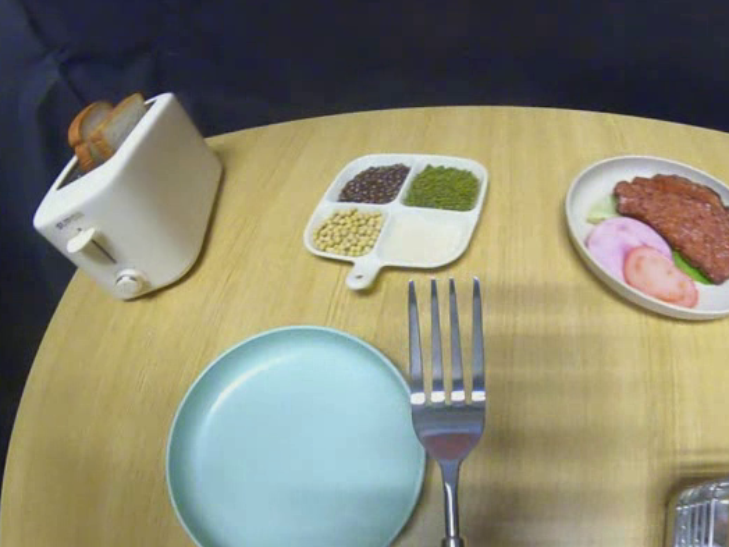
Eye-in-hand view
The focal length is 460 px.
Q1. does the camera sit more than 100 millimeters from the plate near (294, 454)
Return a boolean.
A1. True

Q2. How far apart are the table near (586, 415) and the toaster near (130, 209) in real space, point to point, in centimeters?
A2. 43.5 centimeters.

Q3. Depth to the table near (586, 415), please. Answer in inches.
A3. 11.3 inches.

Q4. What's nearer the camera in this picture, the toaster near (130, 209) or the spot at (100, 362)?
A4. The toaster near (130, 209).

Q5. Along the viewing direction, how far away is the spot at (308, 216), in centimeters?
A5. 51.0 centimeters.

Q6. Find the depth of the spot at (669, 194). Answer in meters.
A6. 0.377 meters.

